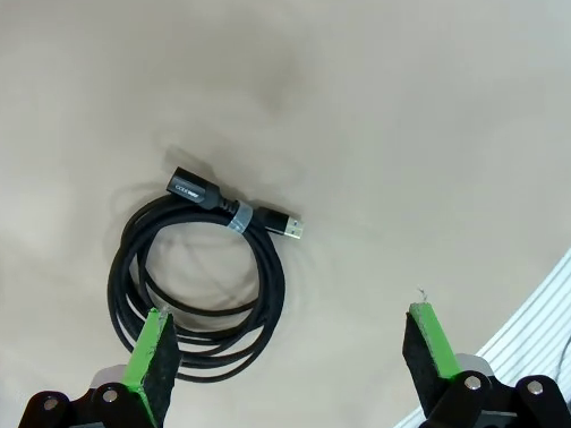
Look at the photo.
**How far from the camera would you say pixel (189,336) is (centimetres)? Return JSON.**
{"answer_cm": 29.8}

**Work out how far pixel (15,309) is from the camera's viewpoint. I need it in centimetres. Return JSON.**
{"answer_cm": 28.6}

**Less than 57 cm from the camera: is that where pixel (338,412) is? Return JSON.**
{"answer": true}

**Quick one: depth of pixel (486,22) (centimetres)? Return JSON.**
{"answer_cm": 25.3}

**Give me the range from the camera to pixel (216,28). I need it in centimetres. Return JSON.**
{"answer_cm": 23.7}

**From the viewpoint of this shot, is pixel (143,421) under 4 cm away? Return JSON.**
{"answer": false}

**What's the distance to pixel (489,123) from the camera position (centimetres)? Return JSON.**
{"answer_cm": 28.1}

**Measure how far pixel (216,28) and pixel (189,336) are from each other. I need it in centimetres. Return JSON.**
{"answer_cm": 22.0}

